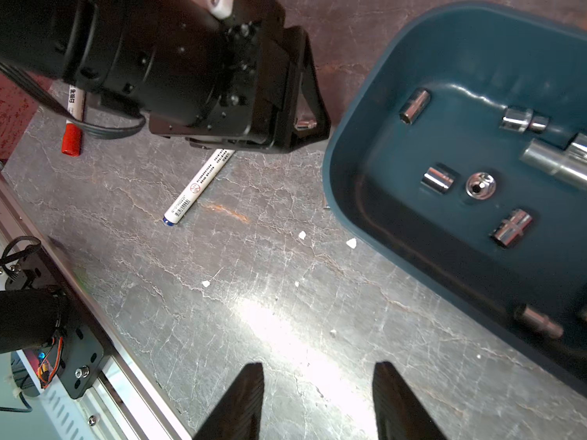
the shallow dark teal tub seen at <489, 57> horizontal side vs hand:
right
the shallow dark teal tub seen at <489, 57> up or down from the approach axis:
up
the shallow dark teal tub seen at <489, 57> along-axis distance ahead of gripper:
0.165 metres
